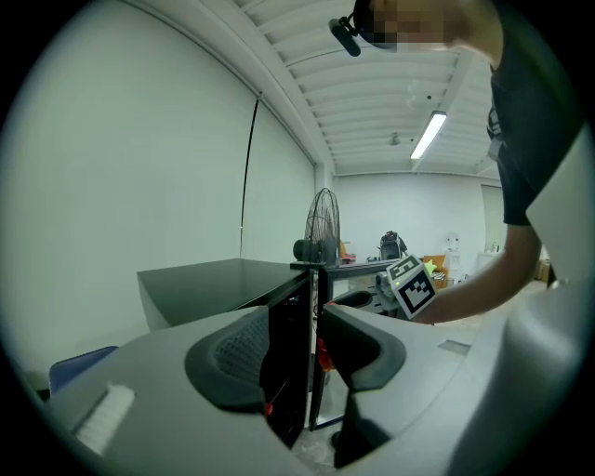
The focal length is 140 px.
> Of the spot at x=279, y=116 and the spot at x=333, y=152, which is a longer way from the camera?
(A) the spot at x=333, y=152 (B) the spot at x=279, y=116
A
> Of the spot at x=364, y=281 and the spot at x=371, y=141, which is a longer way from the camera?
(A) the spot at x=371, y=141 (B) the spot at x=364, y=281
A
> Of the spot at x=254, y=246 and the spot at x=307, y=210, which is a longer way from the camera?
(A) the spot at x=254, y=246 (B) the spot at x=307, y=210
B
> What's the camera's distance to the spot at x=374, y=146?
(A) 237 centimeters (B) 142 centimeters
A
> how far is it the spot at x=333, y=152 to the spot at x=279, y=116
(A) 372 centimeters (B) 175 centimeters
B
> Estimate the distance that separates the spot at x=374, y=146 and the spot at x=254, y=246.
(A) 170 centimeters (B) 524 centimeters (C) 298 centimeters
C
